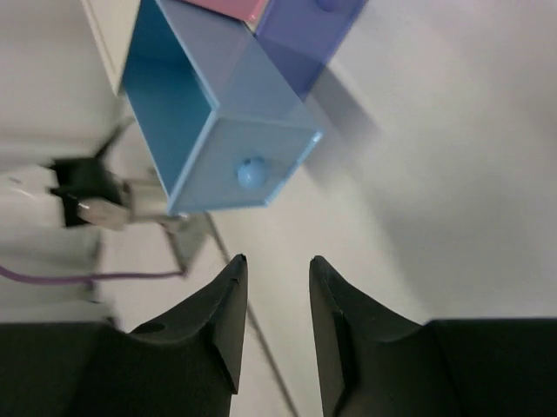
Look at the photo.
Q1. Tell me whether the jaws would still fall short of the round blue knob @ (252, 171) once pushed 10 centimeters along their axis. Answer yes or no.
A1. no

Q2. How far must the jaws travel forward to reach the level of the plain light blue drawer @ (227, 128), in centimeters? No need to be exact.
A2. 6

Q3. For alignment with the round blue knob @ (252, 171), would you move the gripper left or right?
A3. left

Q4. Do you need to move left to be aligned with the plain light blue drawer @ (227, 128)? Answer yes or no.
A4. yes

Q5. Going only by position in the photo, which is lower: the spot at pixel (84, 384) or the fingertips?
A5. the spot at pixel (84, 384)

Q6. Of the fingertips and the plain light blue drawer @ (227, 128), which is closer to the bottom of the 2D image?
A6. the fingertips

